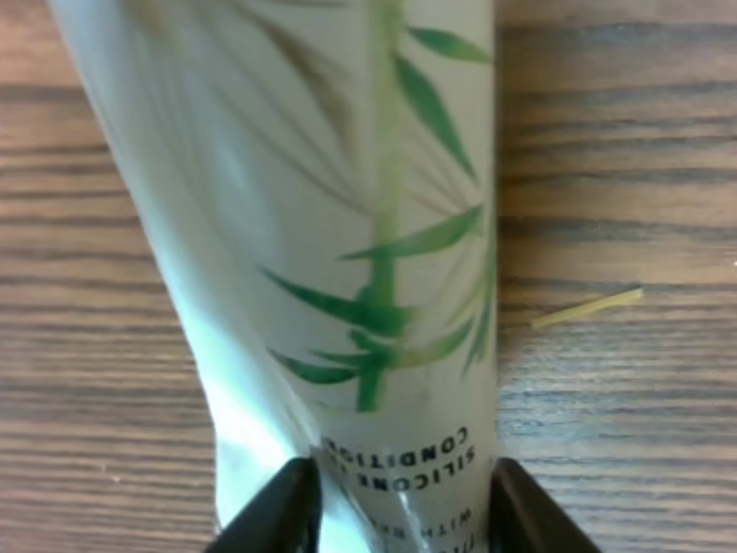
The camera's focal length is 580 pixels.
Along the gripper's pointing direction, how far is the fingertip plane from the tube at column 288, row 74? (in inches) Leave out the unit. 0.3
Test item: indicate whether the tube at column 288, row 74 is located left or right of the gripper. left
